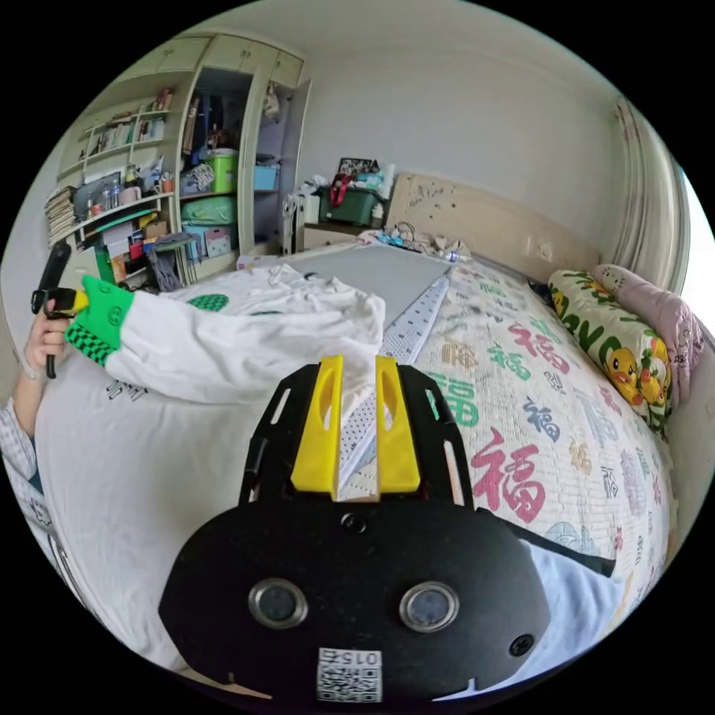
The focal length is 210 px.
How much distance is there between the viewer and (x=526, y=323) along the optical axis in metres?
0.604

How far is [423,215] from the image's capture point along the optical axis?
63.68 inches

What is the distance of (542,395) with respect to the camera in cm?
32.0

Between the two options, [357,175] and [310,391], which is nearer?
[310,391]

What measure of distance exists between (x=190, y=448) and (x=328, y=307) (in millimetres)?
338

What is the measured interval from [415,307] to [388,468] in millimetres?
482

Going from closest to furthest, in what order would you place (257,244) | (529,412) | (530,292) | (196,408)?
(196,408)
(529,412)
(530,292)
(257,244)

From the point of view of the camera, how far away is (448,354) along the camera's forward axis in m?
0.375

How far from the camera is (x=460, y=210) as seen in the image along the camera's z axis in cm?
147.4

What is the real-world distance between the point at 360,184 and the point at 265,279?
5.373ft

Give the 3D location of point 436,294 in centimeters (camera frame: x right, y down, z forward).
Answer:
(24.5, -21.2, 61.1)

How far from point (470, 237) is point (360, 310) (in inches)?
72.65

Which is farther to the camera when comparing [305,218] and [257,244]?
[257,244]

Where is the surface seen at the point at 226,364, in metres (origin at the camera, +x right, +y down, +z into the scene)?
(-0.177, 0.003, 0.250)

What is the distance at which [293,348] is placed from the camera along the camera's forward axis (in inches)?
11.63

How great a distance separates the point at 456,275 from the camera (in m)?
0.947

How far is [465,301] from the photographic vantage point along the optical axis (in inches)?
25.42

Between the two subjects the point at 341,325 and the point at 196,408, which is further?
the point at 341,325

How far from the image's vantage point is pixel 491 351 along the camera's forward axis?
16.07 inches

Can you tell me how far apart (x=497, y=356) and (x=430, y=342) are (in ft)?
0.530

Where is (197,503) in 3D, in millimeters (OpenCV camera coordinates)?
(-142, 124, 128)

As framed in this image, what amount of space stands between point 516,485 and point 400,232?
1.667 meters

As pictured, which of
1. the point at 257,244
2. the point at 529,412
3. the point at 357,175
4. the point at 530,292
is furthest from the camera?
the point at 257,244
